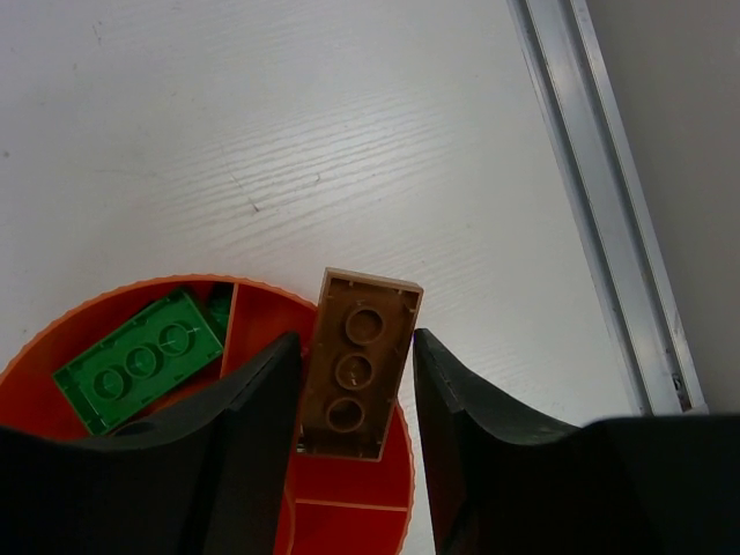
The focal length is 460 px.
When shrinking the frame from the left edge only, which survives the crop longest, the brown lego seen at [365, 320] or the lime green lego seen at [174, 338]?
the brown lego

If the goal is to get the lime green lego seen at [174, 338] nearer the photo's vertical midline, should I tap its right or left side?
left

